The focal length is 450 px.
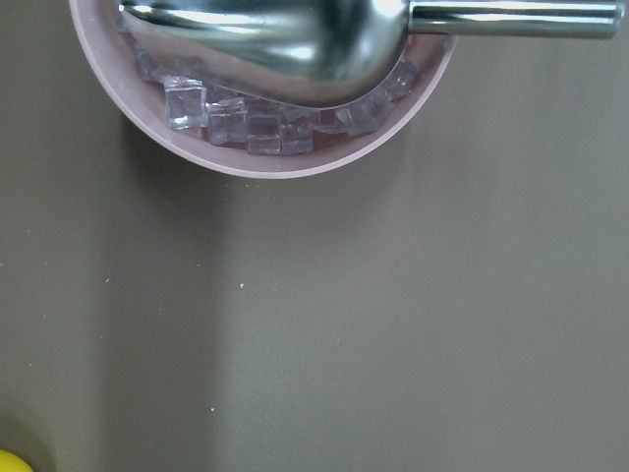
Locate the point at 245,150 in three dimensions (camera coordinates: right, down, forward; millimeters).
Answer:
(-44, -53, 286)

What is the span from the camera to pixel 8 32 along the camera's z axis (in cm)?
31.6

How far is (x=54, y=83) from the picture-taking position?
1.052 ft

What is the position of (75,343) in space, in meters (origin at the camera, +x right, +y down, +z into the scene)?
(-0.180, 0.082, 0.340)

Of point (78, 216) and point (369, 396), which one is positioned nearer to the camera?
point (78, 216)

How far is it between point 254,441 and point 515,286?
23.4cm

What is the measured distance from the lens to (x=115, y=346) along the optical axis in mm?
341

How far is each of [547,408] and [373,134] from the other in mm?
267

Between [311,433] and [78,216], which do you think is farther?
[311,433]

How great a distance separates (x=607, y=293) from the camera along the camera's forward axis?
1.153 ft

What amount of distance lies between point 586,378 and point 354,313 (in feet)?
0.630

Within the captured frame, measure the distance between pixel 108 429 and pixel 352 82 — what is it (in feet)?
1.016

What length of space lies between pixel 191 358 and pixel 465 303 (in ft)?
0.699

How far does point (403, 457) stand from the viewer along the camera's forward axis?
358 millimetres

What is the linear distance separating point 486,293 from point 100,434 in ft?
1.030

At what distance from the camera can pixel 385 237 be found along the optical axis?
0.341 metres

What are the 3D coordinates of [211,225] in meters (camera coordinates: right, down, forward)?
(-0.077, -0.007, 0.335)

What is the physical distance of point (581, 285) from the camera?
0.350 meters

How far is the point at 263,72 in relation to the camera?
0.237m

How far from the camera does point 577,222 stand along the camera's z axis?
34.5 centimetres
